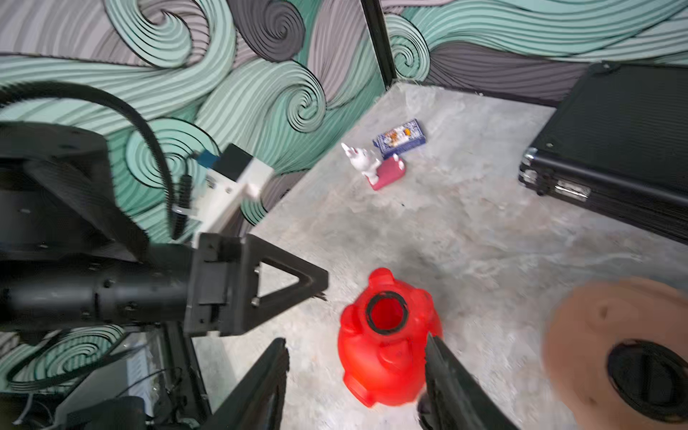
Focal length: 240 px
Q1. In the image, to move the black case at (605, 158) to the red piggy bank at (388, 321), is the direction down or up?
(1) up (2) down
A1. 2

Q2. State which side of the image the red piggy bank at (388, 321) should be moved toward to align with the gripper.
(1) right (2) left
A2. 2

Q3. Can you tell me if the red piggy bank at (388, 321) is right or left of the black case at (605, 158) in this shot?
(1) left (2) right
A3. 1

